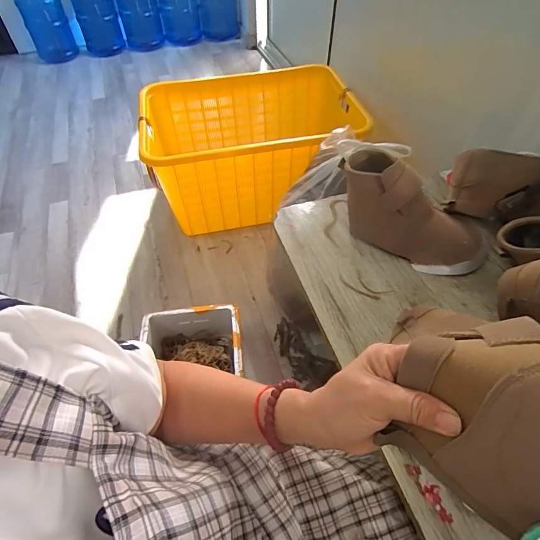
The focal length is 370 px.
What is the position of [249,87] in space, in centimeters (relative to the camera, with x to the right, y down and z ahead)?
(-8.6, -77.0, 154.3)

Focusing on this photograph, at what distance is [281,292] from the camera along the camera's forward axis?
108.7 centimetres

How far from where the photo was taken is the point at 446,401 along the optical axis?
0.24 metres

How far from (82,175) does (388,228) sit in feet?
5.66

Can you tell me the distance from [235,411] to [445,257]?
469 millimetres

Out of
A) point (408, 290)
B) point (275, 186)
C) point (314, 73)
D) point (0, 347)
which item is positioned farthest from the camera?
point (314, 73)

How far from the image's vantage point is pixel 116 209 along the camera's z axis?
1.73 meters

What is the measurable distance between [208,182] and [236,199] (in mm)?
144

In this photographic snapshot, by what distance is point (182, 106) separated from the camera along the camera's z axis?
158.0 centimetres

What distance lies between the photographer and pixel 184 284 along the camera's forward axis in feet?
4.41

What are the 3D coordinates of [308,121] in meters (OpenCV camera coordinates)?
(0.167, -0.654, 1.607)

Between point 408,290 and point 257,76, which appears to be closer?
point 408,290

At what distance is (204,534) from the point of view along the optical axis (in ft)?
0.77

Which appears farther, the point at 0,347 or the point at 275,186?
the point at 275,186

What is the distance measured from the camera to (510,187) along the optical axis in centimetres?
61.1

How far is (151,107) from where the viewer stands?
153.8cm

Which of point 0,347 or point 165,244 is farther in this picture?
point 165,244

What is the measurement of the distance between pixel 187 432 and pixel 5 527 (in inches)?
7.76

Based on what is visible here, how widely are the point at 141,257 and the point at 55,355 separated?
1.27m

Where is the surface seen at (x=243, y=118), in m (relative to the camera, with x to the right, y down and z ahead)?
(-0.120, -0.681, 1.637)

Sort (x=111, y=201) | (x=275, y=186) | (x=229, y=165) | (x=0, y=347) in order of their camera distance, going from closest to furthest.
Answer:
(x=0, y=347), (x=229, y=165), (x=275, y=186), (x=111, y=201)

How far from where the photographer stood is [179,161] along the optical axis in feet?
3.76

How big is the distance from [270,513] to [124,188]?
1.63 metres
